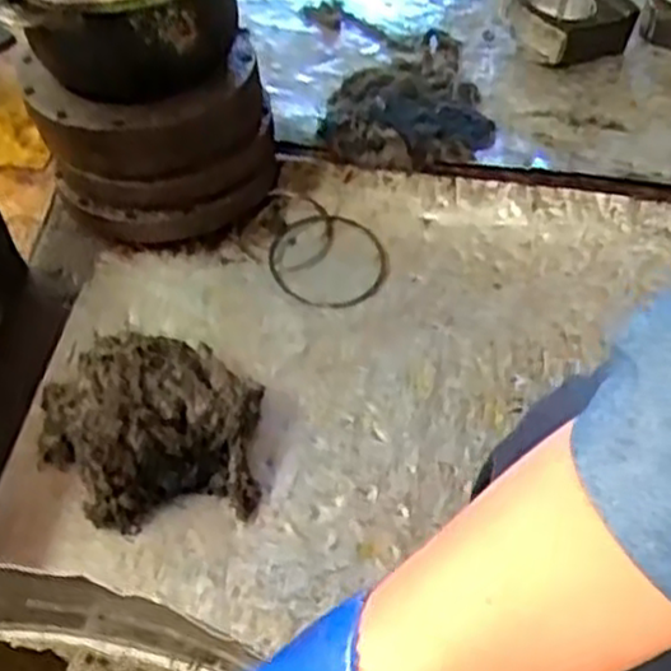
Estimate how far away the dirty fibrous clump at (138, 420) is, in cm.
87.0
